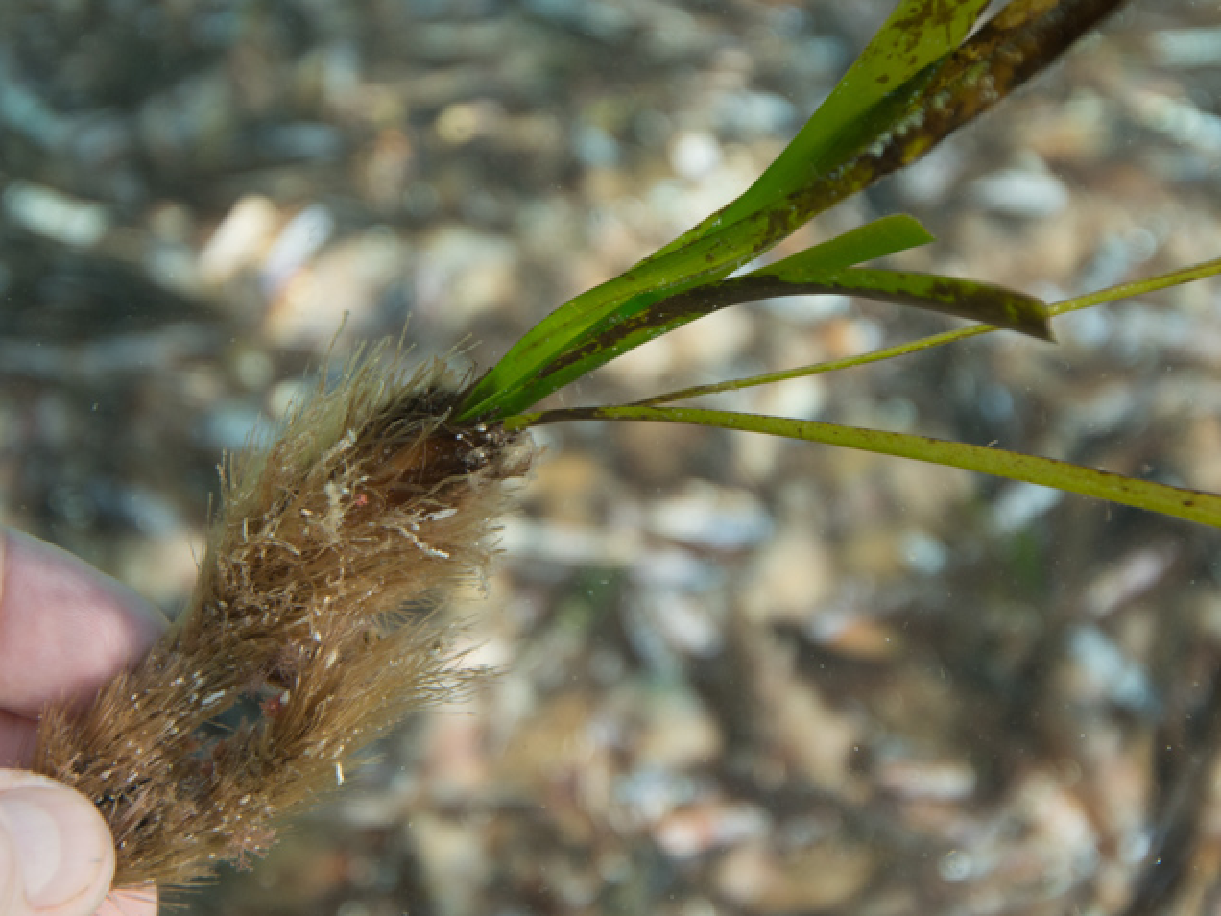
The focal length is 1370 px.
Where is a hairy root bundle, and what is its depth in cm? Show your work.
Pixel: (292, 625)
Endpoints: (116, 882), (457, 390)
Size in pixels = √((457 − 116)² + (882 − 390)²) = 599 px
True size ≈ 8.0 cm
Depth = focal length × true size ÷ size in pixels = 1370 × 8.0 ÷ 599 = 18.3 cm
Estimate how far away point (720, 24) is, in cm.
25.7
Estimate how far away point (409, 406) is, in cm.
17.9
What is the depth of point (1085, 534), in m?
0.23
